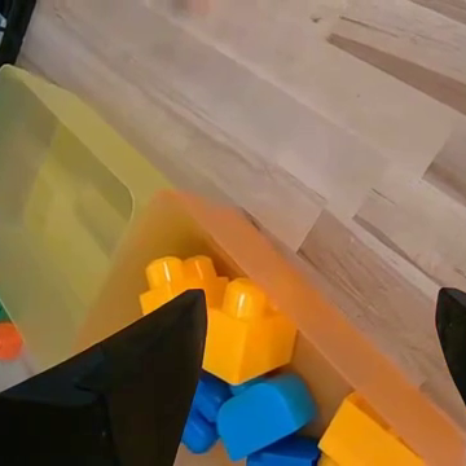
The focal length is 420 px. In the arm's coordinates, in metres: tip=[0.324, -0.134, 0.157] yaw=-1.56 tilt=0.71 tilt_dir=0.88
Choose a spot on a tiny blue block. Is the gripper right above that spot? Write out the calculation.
Tiny blue block: at (266, 413)
Spot straight below the gripper: (459, 283)
Gap right in the picture ≈ -0.109 m
Gap up in the picture ≈ -0.082 m
Picture right, in the arm's axes = (cos(yaw), sin(yaw)) = (cos(-1.56), sin(-1.56)) = (0.011, -1.000)
Picture up, in the arm's axes = (-sin(yaw), cos(yaw)) = (1.000, 0.011)
Move = gap right × picture right + gap up × picture up = -0.109 × (0.011, -1.000) + (-0.082) × (1.000, 0.011) = (-0.083, 0.108) m
Target = tip + move = (0.324, -0.134) + (-0.083, 0.108) = (0.241, -0.026) m
Distance to move = √((-0.083)² + 0.108²) = 0.136 m
Lined up (within 0.02 m)? 0.136 ≥ 0.02, so no
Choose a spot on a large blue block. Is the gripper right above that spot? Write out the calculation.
Large blue block: at (214, 394)
Spot straight below the gripper: (459, 283)
Gap right in the picture ≈ -0.164 m
Gap up in the picture ≈ -0.082 m
Picture right, in the arm's axes = (cos(yaw), sin(yaw)) = (cos(-1.56), sin(-1.56)) = (0.011, -1.000)
Picture up, in the arm's axes = (-sin(yaw), cos(yaw)) = (1.000, 0.011)
Move = gap right × picture right + gap up × picture up = -0.164 × (0.011, -1.000) + (-0.082) × (1.000, 0.011) = (-0.084, 0.163) m
Target = tip + move = (0.324, -0.134) + (-0.084, 0.163) = (0.240, 0.029) m
Distance to move = √((-0.084)² + 0.163²) = 0.183 m
Lined up (within 0.02 m)? 0.183 ≥ 0.02, so no
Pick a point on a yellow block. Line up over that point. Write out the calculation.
Yellow block: at (360, 442)
Spot straight below the gripper: (459, 283)
Gap right in the picture ≈ -0.049 m
Gap up in the picture ≈ -0.088 m
Picture right, in the arm's axes = (cos(yaw), sin(yaw)) = (cos(-1.56), sin(-1.56)) = (0.011, -1.000)
Picture up, in the arm's axes = (-sin(yaw), cos(yaw)) = (1.000, 0.011)
Move = gap right × picture right + gap up × picture up = -0.049 × (0.011, -1.000) + (-0.088) × (1.000, 0.011) = (-0.089, 0.048) m
Target = tip + move = (0.324, -0.134) + (-0.089, 0.048) = (0.235, -0.086) m
Distance to move = √((-0.089)² + 0.048²) = 0.101 m
Lined up already (within 0.02 m)? 0.101 ≥ 0.02, so no
